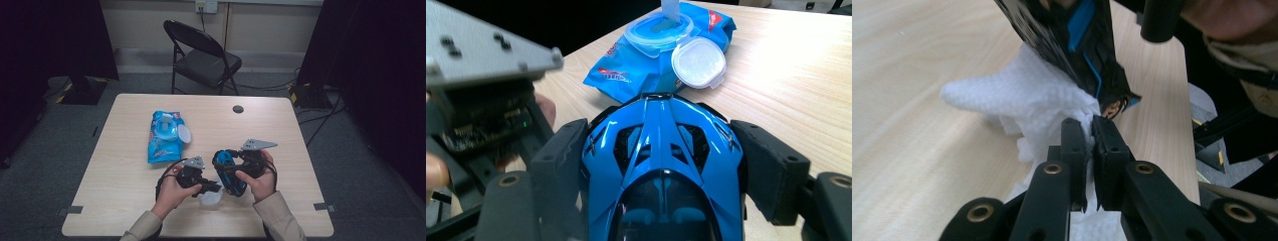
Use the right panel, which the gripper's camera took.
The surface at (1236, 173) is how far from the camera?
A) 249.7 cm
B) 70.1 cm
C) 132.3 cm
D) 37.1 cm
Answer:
C
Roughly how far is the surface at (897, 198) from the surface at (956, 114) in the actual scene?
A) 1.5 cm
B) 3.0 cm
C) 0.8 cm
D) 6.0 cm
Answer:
D
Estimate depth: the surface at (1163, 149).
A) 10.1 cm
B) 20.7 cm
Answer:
B
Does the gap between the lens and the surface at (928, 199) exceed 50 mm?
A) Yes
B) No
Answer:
A
